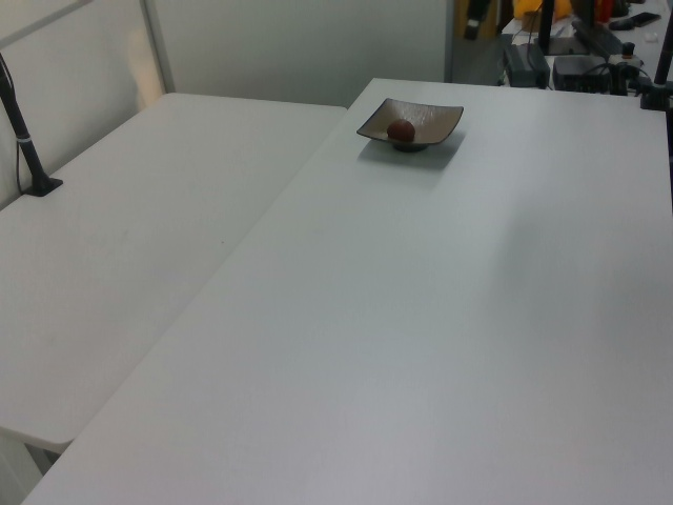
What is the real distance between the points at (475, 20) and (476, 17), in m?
0.020
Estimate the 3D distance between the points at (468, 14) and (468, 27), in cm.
3.4
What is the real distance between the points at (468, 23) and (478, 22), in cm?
1.8
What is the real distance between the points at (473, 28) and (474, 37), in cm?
1.8
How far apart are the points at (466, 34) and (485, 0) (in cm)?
7.0
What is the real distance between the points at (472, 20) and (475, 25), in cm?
1.0
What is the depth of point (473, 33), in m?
1.079
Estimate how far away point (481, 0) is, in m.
1.028
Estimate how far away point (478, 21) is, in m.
1.071
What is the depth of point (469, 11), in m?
1.042
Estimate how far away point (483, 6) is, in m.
1.032
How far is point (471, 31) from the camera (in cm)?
107.8
